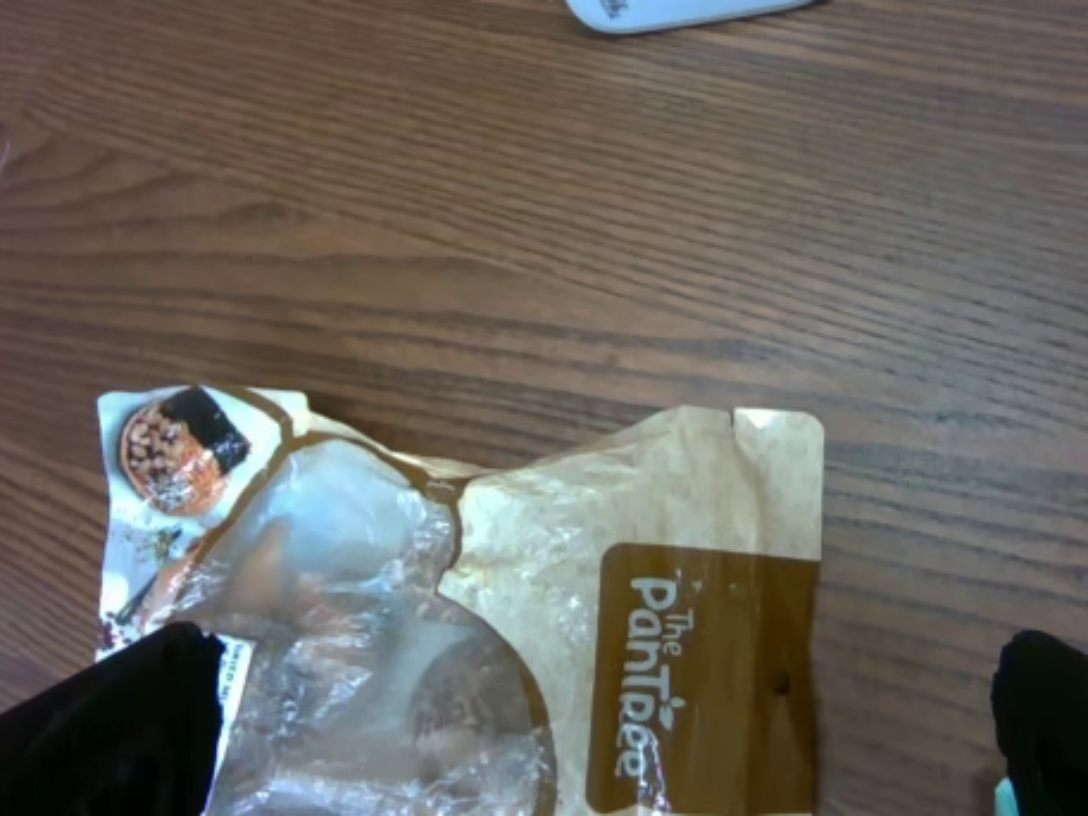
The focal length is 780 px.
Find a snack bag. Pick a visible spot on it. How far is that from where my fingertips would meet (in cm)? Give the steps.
Where the fingertips would meet: pixel (625, 667), depth ~ 9.5 cm
Snack bag: pixel (515, 636), depth ~ 20.8 cm
Forward = object depth - fingertip depth = 20.8 - 9.5 = 11.3 cm
Right of the fingertips ~ -3.0 cm
Down from the fingertips ~ 3.3 cm
Total distance = sqrt(forward**2 + right**2 + down**2) = sqrt(11.3**2 + (-3.0)**2 + 3.3**2) = 12.1 cm
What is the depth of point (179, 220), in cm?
29.7
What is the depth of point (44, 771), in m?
0.067
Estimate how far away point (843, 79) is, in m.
0.247
